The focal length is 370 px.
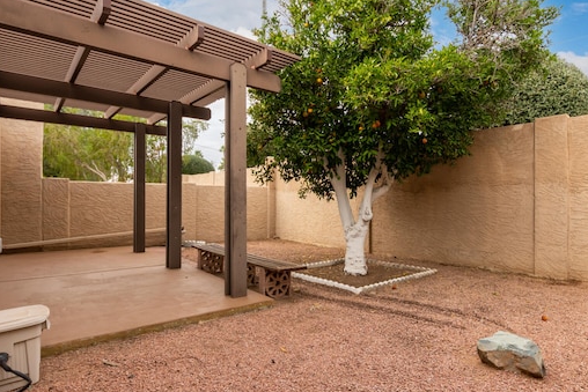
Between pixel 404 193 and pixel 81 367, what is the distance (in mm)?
5860

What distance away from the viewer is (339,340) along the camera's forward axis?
314 centimetres

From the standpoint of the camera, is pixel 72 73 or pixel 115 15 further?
pixel 72 73

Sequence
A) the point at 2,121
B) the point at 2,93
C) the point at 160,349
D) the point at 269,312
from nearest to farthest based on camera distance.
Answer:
the point at 160,349
the point at 269,312
the point at 2,93
the point at 2,121

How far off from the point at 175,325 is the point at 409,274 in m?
3.59

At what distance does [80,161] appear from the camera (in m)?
18.3

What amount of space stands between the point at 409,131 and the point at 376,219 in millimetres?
3599

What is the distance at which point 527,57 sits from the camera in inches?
190

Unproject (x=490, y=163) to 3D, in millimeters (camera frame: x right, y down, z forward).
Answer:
(3206, -528, 5881)

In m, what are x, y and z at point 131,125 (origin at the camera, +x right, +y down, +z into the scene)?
(-3.15, -1.38, 7.58)

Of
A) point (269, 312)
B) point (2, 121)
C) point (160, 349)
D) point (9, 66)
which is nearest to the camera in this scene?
point (160, 349)

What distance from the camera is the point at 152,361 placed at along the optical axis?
9.19ft

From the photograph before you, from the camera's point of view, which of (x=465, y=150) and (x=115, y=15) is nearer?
(x=115, y=15)

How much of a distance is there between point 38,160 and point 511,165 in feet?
29.5

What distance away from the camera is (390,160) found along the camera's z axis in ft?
17.8

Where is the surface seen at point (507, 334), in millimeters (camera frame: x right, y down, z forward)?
(1610, 1046, 2697)

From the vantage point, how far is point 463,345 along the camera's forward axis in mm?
2967

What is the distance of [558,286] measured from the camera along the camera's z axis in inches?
187

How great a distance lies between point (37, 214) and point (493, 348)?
28.4 ft

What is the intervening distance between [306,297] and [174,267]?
255 centimetres

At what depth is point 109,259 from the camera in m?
6.98

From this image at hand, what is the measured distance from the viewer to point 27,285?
16.3ft

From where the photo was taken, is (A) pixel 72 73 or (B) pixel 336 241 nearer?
(A) pixel 72 73
